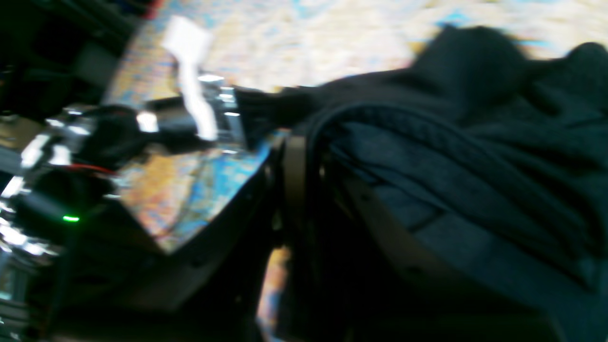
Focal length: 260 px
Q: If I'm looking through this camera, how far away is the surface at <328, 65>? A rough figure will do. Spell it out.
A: Twelve inches
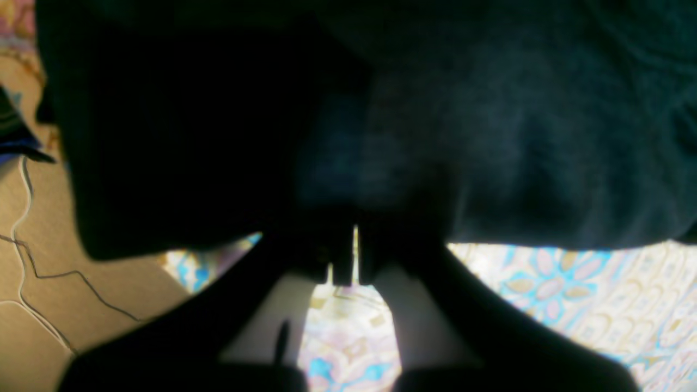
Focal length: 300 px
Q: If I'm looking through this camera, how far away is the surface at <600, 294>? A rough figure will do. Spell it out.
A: Seven inches
